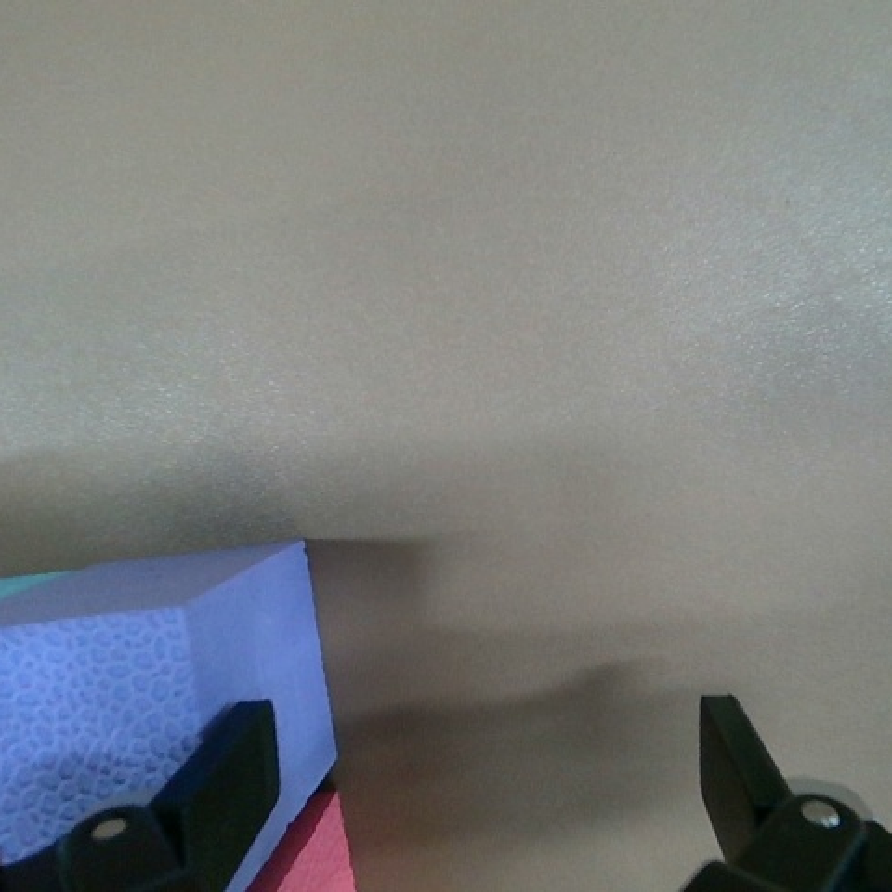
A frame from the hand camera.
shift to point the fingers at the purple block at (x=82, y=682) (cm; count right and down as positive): (-7, -2)
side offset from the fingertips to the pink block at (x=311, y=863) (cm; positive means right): -4
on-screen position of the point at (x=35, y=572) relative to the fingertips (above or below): above
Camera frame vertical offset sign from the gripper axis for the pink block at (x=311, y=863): down
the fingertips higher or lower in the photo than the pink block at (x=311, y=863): higher
